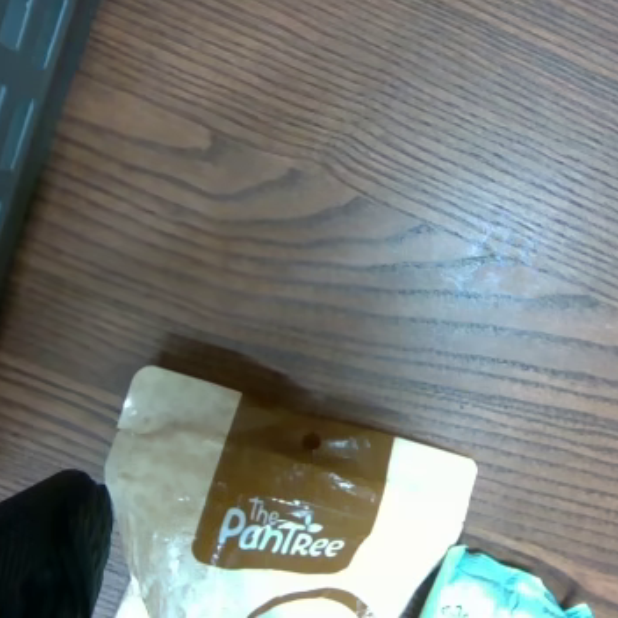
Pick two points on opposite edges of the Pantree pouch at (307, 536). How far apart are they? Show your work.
Actual size ≈ 14.3 cm
Edge pixels: (106, 478), (429, 572)
Size in the image = √((429 - 106)² + (572 - 478)²) = 336 px
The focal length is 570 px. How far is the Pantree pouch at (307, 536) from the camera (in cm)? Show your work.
Depth = focal length × actual size / size in the image = 570 × 14.3 / 336 = 24.3 cm
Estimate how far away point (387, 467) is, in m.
0.245
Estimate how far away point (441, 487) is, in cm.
25.4
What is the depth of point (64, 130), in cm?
23.9
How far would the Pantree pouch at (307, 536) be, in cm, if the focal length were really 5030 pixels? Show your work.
Depth = focal length × actual size / size in the image = 5030 × 14.3 / 336 = 214.1 cm
